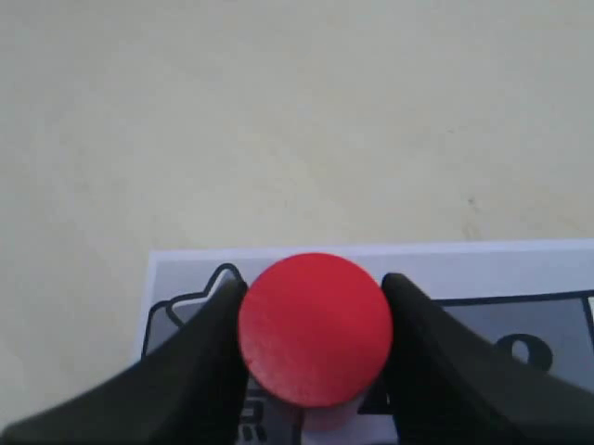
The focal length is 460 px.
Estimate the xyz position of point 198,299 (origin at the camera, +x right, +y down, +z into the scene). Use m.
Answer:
(-0.035, 0.034, 0.164)

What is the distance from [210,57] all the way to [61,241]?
111 millimetres

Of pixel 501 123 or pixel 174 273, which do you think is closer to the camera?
pixel 174 273

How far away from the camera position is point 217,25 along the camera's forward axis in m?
0.241

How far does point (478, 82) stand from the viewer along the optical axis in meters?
0.205

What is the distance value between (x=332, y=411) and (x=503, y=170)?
0.126m

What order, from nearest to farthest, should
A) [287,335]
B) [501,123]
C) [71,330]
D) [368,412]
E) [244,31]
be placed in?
[287,335] → [368,412] → [71,330] → [501,123] → [244,31]

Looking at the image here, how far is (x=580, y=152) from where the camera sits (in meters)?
0.182

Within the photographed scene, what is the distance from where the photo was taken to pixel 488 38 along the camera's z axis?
21.9 centimetres

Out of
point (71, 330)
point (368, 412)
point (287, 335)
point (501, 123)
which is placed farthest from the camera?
point (501, 123)

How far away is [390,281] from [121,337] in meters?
0.101

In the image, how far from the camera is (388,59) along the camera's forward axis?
0.217m

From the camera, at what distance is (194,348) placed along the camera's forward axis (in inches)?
3.19

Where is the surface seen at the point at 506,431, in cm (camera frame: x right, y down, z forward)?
(2.3, 2.5, 5.1)

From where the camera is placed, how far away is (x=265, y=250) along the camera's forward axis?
172mm

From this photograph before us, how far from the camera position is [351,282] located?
0.104 metres

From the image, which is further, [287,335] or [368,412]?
[368,412]

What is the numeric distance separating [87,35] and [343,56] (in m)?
0.137

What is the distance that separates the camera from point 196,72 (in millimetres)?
224

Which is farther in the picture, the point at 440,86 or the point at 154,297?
the point at 440,86

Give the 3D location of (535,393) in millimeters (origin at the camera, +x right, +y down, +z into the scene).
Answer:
(32, 26, 62)

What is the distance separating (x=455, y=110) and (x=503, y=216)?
0.053 m

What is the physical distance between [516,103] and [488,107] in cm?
1.2
